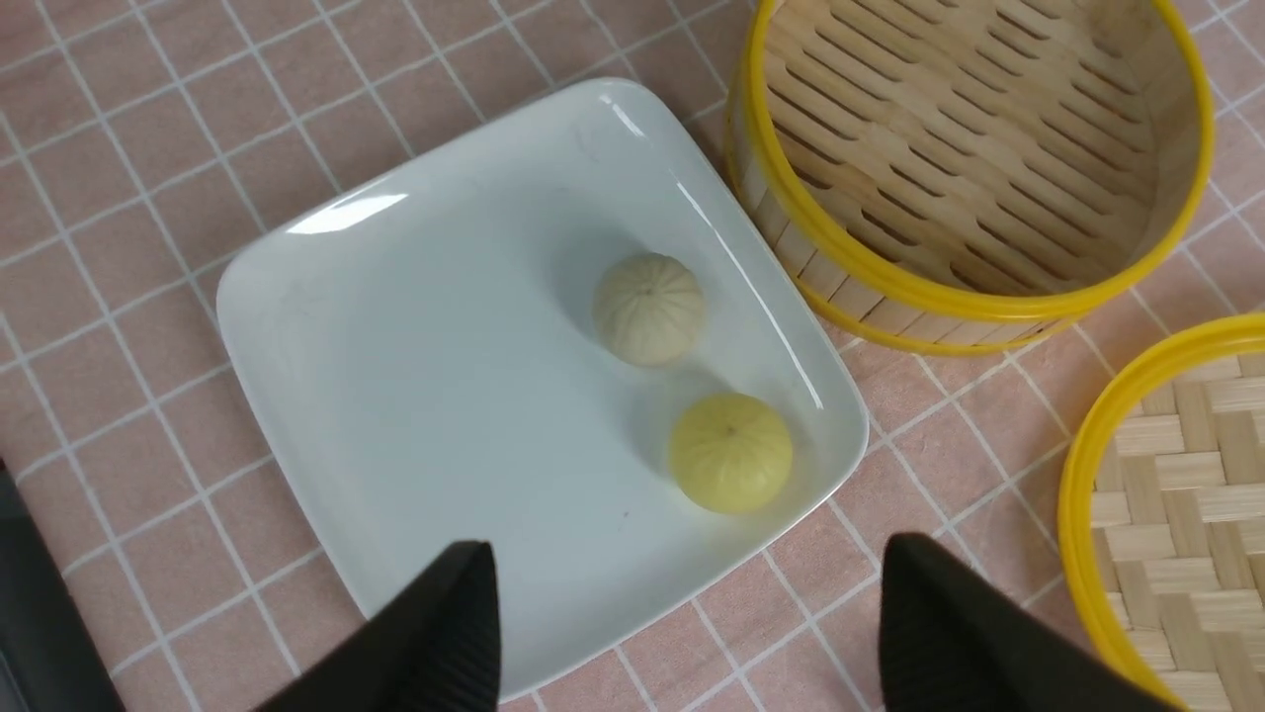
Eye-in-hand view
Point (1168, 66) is 0.05 m above the counter.
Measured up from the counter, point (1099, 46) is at 0.03 m.
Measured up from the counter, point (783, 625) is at 0.00 m.
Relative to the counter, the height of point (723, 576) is 0.02 m.
